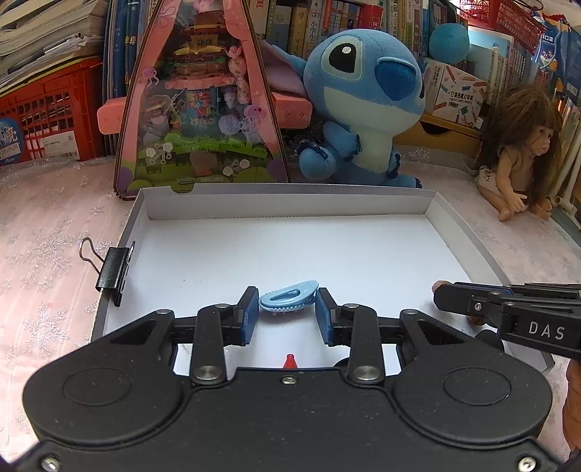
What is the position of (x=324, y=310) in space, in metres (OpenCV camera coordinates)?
(0.016, 0.037, 0.118)

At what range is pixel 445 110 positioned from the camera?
0.371 m

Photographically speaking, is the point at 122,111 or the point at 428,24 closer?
the point at 122,111

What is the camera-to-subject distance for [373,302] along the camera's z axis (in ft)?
0.625

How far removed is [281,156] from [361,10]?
25.4cm

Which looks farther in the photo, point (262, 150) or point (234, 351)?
point (262, 150)

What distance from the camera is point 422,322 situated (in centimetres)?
8.8

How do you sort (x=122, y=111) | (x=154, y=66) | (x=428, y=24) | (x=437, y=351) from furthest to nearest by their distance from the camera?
(x=428, y=24) → (x=122, y=111) → (x=154, y=66) → (x=437, y=351)

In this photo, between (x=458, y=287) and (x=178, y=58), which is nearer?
(x=458, y=287)

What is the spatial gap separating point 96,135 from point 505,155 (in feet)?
2.054

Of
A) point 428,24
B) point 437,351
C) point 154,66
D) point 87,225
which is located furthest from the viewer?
point 428,24

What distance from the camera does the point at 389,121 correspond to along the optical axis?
25.0 centimetres

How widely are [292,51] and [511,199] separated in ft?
1.312

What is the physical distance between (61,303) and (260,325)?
0.492 ft

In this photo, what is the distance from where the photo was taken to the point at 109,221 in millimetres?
212

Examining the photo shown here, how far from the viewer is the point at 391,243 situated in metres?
0.244

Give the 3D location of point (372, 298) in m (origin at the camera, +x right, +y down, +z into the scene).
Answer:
(0.063, 0.052, 0.193)

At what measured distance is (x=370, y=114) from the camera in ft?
0.799

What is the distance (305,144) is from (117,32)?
0.274 meters

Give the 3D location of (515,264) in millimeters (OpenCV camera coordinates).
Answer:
(285, 45, 251)

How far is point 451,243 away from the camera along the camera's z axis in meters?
0.249

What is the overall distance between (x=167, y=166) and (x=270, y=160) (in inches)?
4.04

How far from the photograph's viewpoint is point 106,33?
0.207 m
